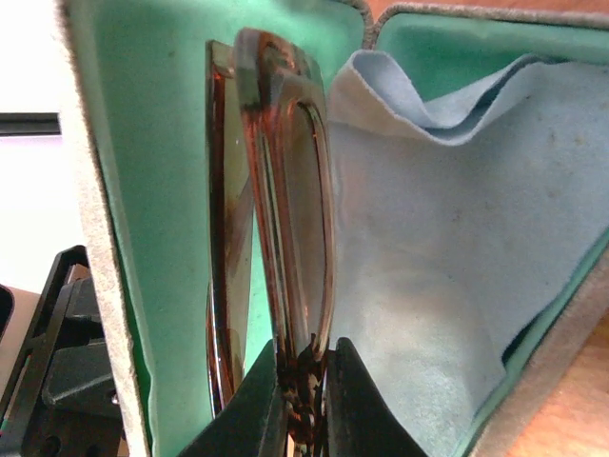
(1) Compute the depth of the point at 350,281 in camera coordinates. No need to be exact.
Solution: 136 mm.
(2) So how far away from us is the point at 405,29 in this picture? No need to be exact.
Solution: 102 mm.
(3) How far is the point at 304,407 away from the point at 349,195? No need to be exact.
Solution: 72 mm.
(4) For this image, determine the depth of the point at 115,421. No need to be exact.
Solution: 161 mm.
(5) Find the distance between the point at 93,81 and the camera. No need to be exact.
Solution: 62 mm.
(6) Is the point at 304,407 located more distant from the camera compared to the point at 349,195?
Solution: No.
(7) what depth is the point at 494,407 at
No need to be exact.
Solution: 95 mm.
